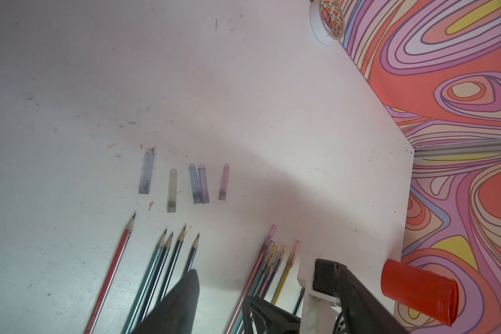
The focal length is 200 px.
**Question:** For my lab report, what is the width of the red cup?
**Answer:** around 10.3 cm

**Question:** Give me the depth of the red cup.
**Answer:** around 49.5 cm

